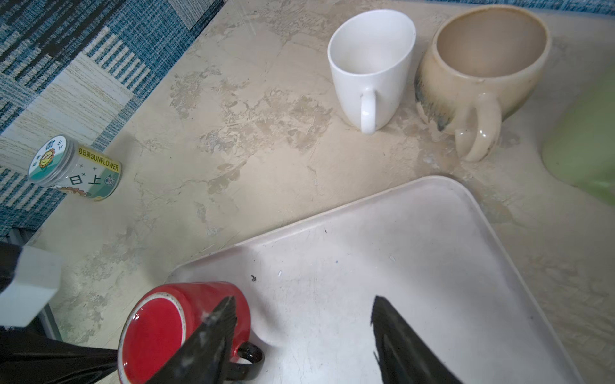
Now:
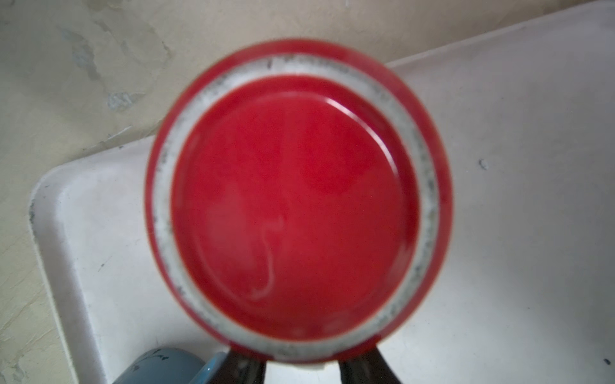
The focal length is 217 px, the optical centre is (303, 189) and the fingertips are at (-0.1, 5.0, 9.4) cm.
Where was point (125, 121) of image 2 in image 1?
[212, 241]
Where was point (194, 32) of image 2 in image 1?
[249, 200]
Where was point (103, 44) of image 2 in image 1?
[211, 207]
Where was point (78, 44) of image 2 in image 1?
[201, 207]
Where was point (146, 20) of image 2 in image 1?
[230, 196]
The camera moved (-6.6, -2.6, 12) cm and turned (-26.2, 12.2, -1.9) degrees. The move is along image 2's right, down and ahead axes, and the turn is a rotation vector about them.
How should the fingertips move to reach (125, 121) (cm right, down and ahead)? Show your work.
In image 1: (212, 241)
Lens distortion: small
With the camera's turn undone = (212, 241) rotated by (26.2, -12.2, 1.9) degrees = (151, 135)
Parallax in x = 151 - 125 = 26 px
Pixels from centre = 151 - 303 = -152 px
Depth = (focal length · move right - pixels from centre · move ahead) / parallax = (217 · (-6.6) - (-152) · 12) / 26 = (-1432.2 - (-1824)) / 26 = 391.8 / 26 = 15.1 cm
Right of the camera ≈ -12.5 cm
Down from the camera ≈ -4.4 cm
From the fingertips = (right, down, depth) - fingertips = (-12.5, -4.4, 15.1) - (-0.1, 5.0, 9.4) = (-12.4, -9.4, 5.7) cm
Between the fingers? no
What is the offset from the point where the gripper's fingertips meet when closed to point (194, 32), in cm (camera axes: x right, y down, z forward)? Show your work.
In image 1: (249, 200)
Lens distortion: small, but non-square pixels can throw off triangulation
Depth ≈ 14.0 cm
Right of the camera ≈ -7.1 cm
Down from the camera ≈ -9.5 cm
From the fingertips = (right, down, depth) - fingertips = (-7.1, -9.5, 14.0) - (-0.1, 5.0, 9.4) = (-7.0, -14.5, 4.6) cm
Between the fingers? no
